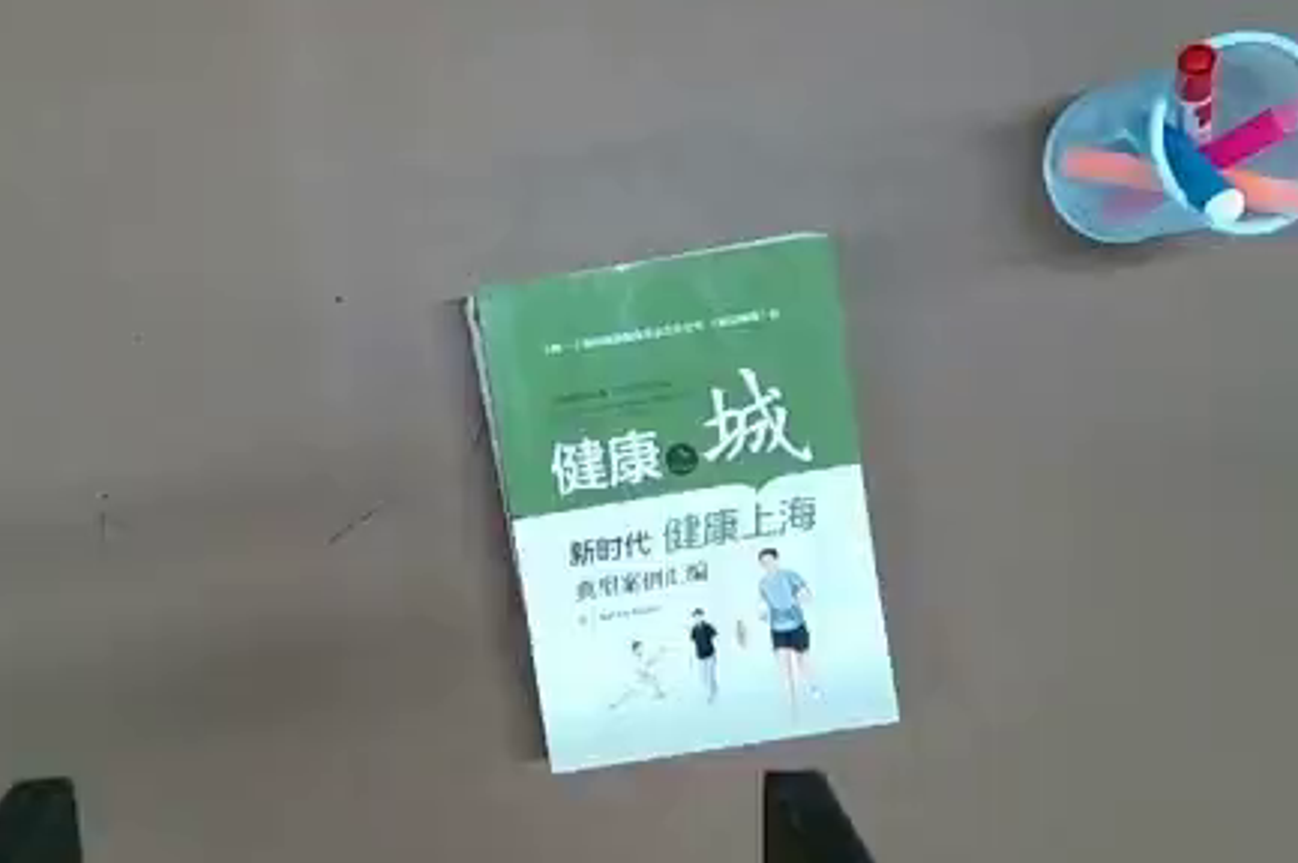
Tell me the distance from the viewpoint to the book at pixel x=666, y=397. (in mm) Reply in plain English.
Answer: Seen from the camera, the book at pixel x=666, y=397 lies at a depth of 558 millimetres.
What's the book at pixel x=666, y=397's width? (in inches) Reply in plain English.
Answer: Side to side, the width of the book at pixel x=666, y=397 is about 6.8 inches.
